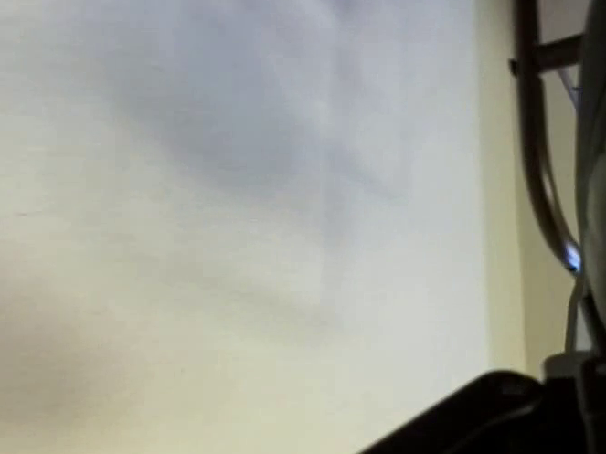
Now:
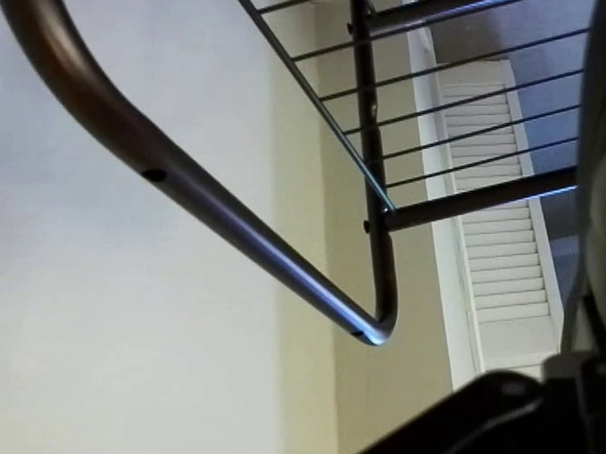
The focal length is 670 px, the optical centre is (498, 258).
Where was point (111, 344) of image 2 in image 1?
[392, 300]
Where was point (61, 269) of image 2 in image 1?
[365, 247]
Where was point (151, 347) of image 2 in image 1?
[413, 301]
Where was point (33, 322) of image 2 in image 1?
[354, 286]
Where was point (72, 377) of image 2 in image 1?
[375, 326]
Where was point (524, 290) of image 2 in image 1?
out of view
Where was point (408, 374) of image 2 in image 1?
hidden
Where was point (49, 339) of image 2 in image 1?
[362, 298]
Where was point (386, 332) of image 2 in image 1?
out of view
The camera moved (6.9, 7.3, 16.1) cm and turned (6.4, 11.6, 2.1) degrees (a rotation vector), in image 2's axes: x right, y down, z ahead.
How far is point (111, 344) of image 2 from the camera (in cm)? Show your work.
In image 1: (392, 300)
Lens distortion: small
Corrected for the turn = (392, 300) rotated by (-6.4, -11.6, -2.1) degrees = (247, 387)
Shift in x = 247 - 111 = 136 px
Pixels from centre = 247 - 498 = -251 px
Depth = (focal length * move right - pixels from centre * move ahead) / shift = (670 * 6.9 - (-251) * 16.1) / 136 = (4623 - (-4041.1)) / 136 = 8664.1 / 136 = 63.7 cm
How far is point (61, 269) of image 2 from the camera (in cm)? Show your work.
In image 1: (365, 247)
Lens distortion: small
Corrected for the turn = (365, 247) rotated by (-6.4, -11.6, -2.1) degrees = (216, 332)
Shift in x = 216 - 61 = 155 px
Pixels from centre = 216 - 498 = -282 px
Depth = (focal length * move right - pixels from centre * move ahead) / shift = (670 * 6.9 - (-282) * 16.1) / 155 = (4623 - (-4540.2)) / 155 = 9163.2 / 155 = 59.1 cm
